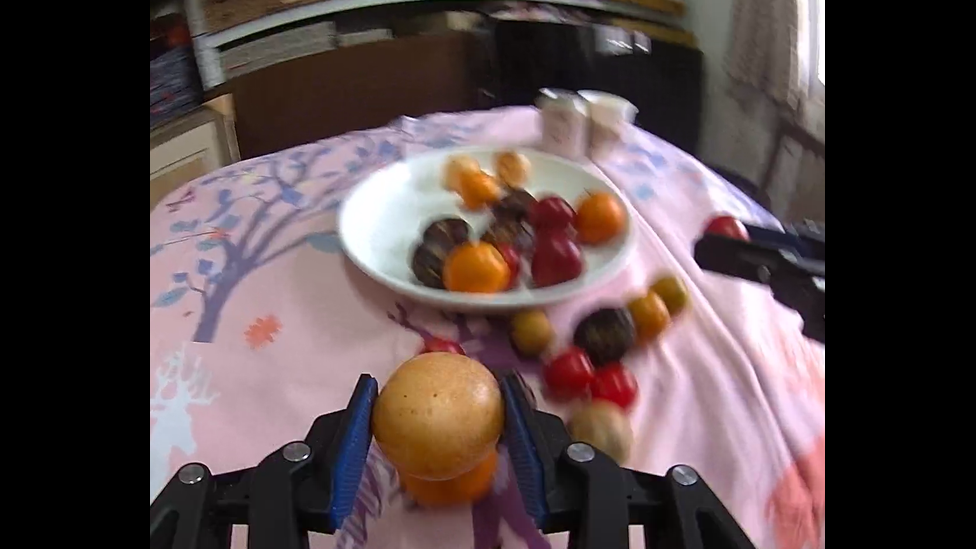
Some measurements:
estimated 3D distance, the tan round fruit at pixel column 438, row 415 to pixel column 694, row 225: 36 cm
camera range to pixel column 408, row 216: 34 cm
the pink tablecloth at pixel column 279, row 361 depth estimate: 21 cm
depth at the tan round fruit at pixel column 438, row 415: 10 cm
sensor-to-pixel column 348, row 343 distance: 23 cm
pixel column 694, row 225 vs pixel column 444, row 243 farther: pixel column 694, row 225
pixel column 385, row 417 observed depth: 10 cm
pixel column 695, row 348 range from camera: 23 cm
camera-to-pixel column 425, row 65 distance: 101 cm
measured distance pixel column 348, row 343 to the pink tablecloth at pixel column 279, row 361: 5 cm
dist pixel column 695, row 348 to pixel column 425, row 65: 112 cm
